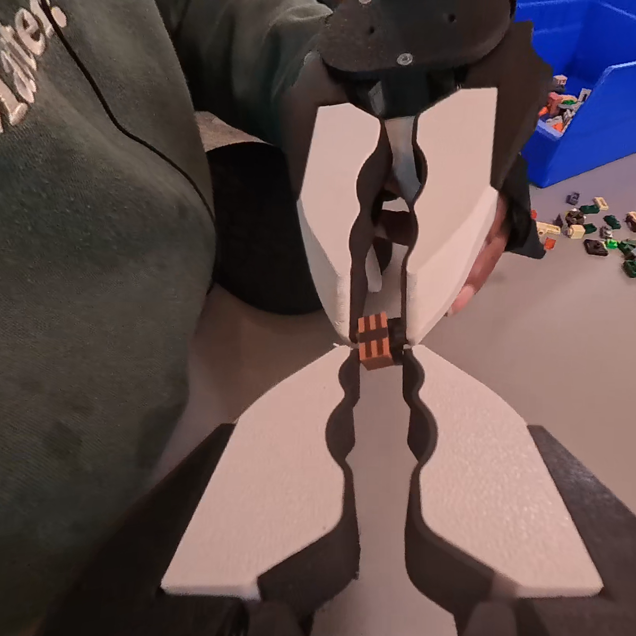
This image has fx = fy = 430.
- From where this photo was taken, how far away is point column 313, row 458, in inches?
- 3.3 in
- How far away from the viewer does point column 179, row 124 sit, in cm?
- 26.8 cm
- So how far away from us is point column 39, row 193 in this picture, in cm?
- 17.2 cm
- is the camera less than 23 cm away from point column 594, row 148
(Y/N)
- N
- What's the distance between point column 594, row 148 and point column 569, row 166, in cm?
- 2.8 cm
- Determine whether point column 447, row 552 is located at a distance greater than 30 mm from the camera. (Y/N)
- Y
